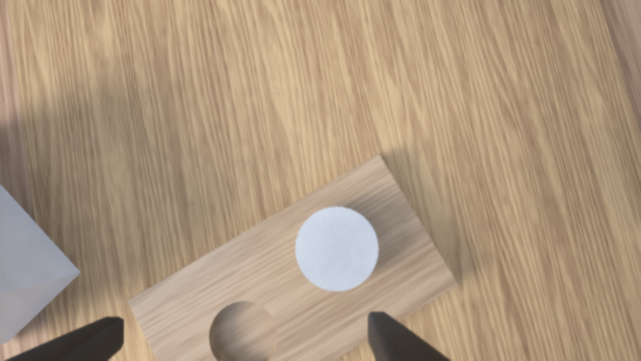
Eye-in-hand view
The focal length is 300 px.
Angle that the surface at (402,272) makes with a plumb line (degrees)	90°
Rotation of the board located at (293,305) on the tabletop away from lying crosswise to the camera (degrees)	30°
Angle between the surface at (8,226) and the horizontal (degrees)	90°
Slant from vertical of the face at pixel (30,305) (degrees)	0°
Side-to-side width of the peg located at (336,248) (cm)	4.3 centimetres
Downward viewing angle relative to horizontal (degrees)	85°
